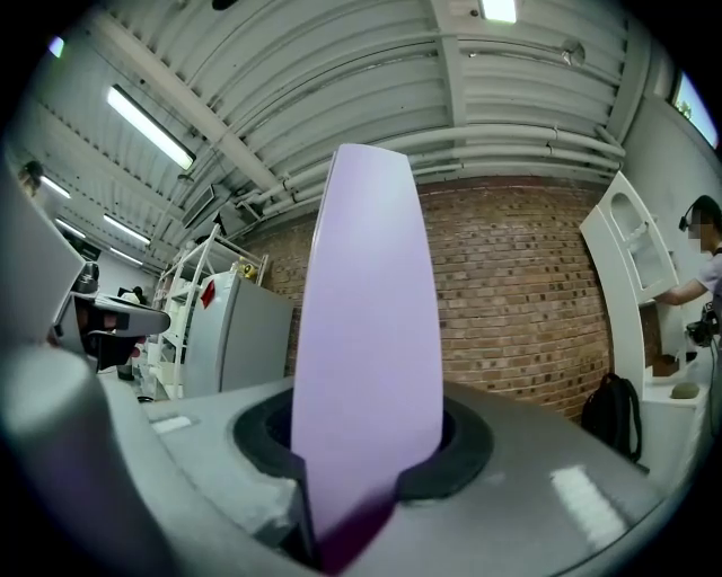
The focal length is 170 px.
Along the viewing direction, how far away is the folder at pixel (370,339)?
67 millimeters or so.
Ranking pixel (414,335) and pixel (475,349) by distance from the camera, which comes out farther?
That's pixel (475,349).
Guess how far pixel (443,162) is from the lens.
About 1178 millimeters from the camera.
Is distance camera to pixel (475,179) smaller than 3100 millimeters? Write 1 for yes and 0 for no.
1
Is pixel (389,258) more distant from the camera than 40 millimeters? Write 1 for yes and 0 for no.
1
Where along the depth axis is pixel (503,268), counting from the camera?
Close to 911 millimeters.
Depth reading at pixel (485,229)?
I'd say 1045 millimeters.
